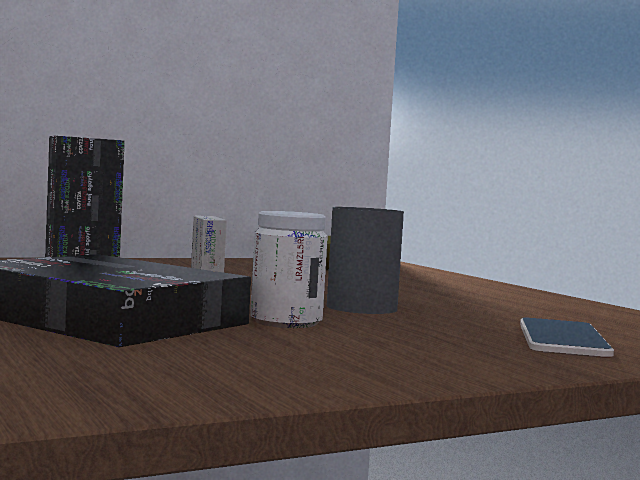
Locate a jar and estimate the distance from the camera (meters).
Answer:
(289, 269), 0.812 meters

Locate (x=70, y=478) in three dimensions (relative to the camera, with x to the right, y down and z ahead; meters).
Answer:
(-0.134, 0.128, 0.474)

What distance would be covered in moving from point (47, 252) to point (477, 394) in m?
0.668

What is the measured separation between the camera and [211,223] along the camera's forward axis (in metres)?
1.075

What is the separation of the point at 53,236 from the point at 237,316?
36.9 cm

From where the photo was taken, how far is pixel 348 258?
93.5cm

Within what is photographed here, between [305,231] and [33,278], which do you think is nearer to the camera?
[33,278]

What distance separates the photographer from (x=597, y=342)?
0.796m

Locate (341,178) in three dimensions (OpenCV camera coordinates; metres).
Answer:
(0.038, -0.108, 1.542)

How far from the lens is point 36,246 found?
1.294 metres

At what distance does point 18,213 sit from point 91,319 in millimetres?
630

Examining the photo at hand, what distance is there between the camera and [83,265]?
835 mm

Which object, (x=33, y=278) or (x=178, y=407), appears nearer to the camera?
(x=178, y=407)

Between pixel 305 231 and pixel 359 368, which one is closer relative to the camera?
pixel 359 368

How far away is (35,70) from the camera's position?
1270 millimetres

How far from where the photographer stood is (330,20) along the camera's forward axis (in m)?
1.501

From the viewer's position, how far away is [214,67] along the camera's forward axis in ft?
4.610

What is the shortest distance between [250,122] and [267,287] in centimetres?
67.4
